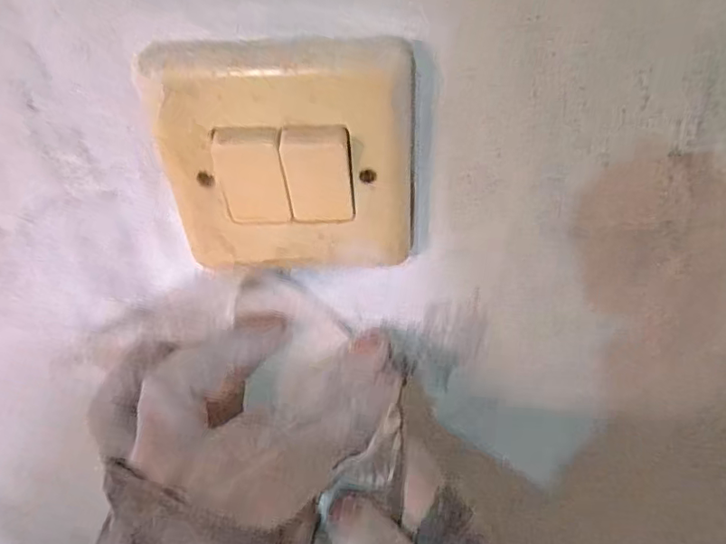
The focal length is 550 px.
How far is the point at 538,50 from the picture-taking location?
0.157 meters

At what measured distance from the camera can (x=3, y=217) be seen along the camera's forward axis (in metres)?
0.204

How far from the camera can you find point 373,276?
0.214 m

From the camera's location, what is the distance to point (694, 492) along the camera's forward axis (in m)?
0.311

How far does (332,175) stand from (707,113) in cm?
12.1

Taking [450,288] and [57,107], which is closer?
[57,107]

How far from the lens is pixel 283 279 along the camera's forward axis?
215 mm

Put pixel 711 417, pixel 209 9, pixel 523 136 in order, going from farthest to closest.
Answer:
pixel 711 417 → pixel 523 136 → pixel 209 9

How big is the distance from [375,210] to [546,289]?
0.267 feet

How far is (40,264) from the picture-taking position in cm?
21.6

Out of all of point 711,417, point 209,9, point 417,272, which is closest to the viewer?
point 209,9

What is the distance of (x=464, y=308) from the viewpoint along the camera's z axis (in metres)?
0.225

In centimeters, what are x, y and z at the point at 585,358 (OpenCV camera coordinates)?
(10.0, 3.9, 24.0)

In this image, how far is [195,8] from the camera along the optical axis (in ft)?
0.505

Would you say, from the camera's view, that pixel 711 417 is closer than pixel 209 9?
No

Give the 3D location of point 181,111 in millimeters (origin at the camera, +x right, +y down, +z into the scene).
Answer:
(-53, -47, 164)

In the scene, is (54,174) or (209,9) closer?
(209,9)

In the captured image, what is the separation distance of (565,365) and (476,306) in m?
0.059

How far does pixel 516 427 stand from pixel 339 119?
0.191m

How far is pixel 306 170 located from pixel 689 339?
18.3 cm

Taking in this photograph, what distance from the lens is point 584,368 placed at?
0.803ft

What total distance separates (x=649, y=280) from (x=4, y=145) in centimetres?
23.7

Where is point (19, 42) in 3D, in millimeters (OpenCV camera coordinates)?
(-98, -66, 163)
